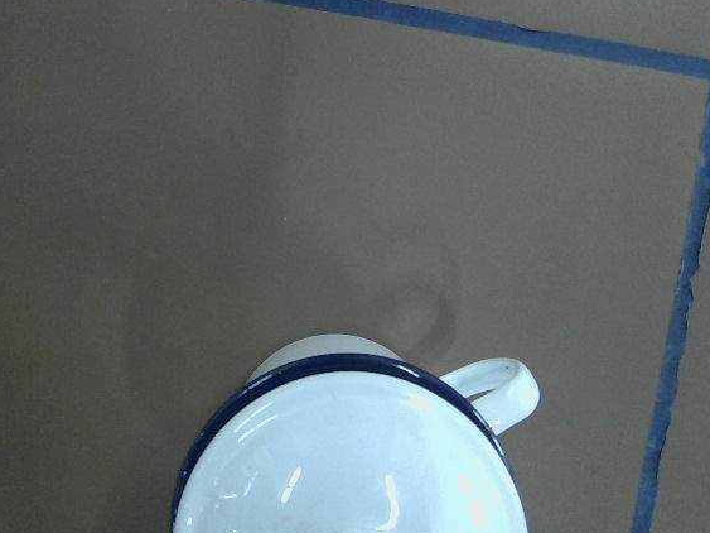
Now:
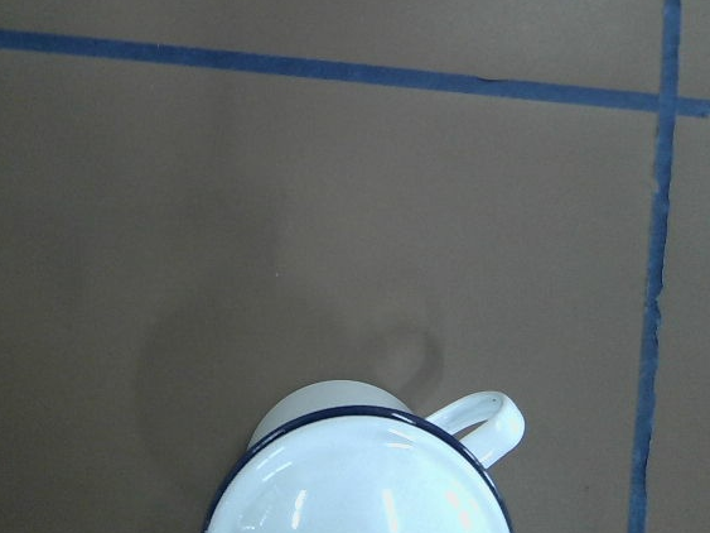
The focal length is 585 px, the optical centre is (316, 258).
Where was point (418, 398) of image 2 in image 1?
[426, 360]
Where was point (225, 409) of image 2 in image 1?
[220, 357]
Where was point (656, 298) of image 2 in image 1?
[690, 279]
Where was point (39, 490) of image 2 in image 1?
[23, 424]
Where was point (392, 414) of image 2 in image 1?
[400, 368]
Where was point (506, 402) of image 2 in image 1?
[521, 370]
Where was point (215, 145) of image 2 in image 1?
[231, 78]
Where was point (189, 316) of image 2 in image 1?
[191, 256]
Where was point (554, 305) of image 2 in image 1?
[578, 276]
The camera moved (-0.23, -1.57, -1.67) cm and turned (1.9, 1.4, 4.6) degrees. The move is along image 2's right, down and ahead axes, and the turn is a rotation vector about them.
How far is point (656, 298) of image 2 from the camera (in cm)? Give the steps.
Same point in image 1: (690, 279)
Lens distortion: small
Without the rotation = (690, 279) rotated by (-1.9, -1.4, -4.6) degrees = (672, 269)
Parallax in y = 269 − 298 = -29 px
Pixels from centre = 269 − 258 = 11 px
Depth = (focal length × move down − pixels from centre × move ahead) / parallax = (585 × (-1.57) − 11 × (-1.67)) / (-29) = (-918.45 − (-18.37)) / (-29) = -900.08 / (-29) = 31.0 cm
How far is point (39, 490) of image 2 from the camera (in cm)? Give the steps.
Same point in image 1: (23, 424)
Lens distortion: small
Without the rotation = (23, 424) rotated by (-1.9, -1.4, -4.6) degrees = (17, 472)
Parallax in x = 17 − 39 = -22 px
Pixels from centre = 17 − 316 = -299 px
Depth = (focal length × move right − pixels from centre × move ahead) / parallax = (585 × (-0.23) − (-299) × (-1.67)) / (-22) = (-134.55 − 499.33) / (-22) = -633.88 / (-22) = 28.8 cm
